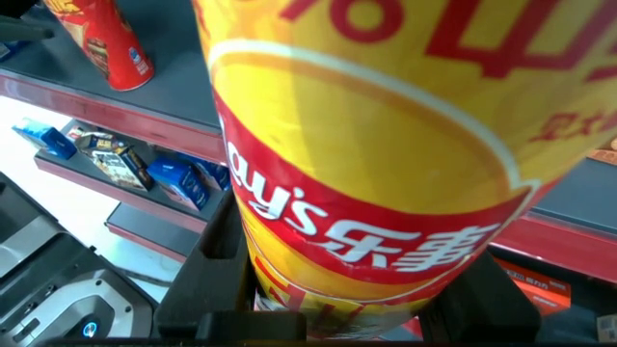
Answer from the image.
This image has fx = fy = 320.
The range from the camera to the yellow-and-red crisp can located at <387, 165> is 4.3 cm.
Judging by eye, the spot at <554, 244> is 26.6 cm from the camera.
distance from the spot at <205, 241> to the yellow-and-red crisp can located at <387, 165> is roughly 6.3 cm
Relative to the camera, the spot at <205, 241> sits at a depth of 8.8 cm.
The estimated depth of the spot at <184, 234> from the camera is 118.1 cm.
